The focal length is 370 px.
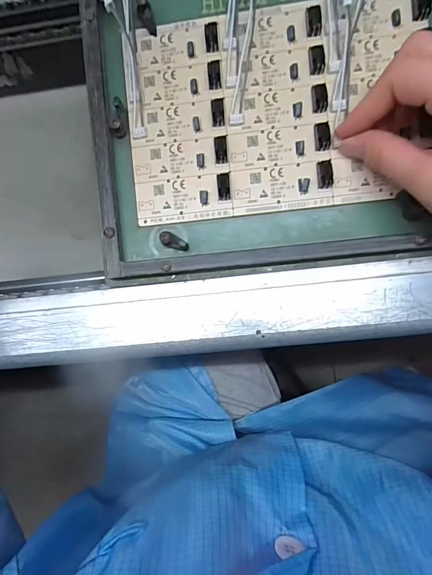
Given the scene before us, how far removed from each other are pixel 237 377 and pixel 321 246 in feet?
0.931

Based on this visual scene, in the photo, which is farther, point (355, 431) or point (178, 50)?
point (355, 431)

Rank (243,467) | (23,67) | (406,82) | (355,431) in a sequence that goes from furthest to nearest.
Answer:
1. (355,431)
2. (23,67)
3. (243,467)
4. (406,82)

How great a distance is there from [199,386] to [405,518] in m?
0.259

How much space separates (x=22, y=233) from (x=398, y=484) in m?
0.415

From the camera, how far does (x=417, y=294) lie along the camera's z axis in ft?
0.793

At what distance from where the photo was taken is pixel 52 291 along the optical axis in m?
0.257

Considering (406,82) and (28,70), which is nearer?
(406,82)

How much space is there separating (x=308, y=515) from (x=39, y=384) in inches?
41.06

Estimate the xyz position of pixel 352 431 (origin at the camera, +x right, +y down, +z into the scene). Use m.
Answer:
(0.169, 0.182, 0.453)

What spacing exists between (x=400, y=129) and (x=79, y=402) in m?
1.086

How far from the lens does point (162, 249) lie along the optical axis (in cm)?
25.7

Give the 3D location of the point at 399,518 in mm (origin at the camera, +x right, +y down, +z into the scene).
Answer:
(124, 158, 243)

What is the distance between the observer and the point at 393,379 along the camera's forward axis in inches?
20.73

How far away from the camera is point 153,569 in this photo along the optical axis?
19.3 centimetres

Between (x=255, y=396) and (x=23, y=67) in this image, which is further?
(x=255, y=396)

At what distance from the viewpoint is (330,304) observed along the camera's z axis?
0.243 m

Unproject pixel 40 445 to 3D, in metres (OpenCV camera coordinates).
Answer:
(-0.534, 0.483, 1.035)

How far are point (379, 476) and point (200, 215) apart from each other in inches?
9.23

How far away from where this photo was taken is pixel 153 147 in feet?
0.856

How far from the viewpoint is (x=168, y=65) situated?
0.264 meters

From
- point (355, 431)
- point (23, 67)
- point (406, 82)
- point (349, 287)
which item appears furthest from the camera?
point (355, 431)

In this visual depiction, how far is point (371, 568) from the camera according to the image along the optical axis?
0.219 m
